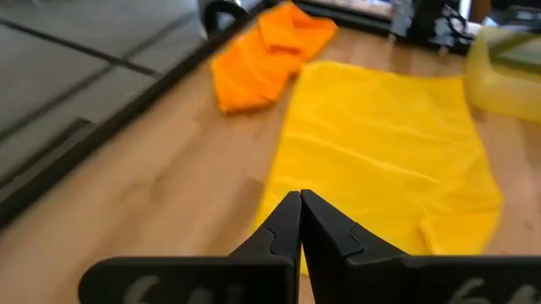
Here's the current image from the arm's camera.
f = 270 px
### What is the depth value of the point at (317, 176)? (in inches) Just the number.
13.7

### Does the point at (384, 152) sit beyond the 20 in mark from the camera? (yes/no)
No.

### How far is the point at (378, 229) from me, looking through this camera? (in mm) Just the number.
306

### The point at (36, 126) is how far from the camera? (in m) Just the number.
1.524

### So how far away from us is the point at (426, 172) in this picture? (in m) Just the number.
0.359

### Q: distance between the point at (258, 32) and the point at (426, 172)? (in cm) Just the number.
40.9

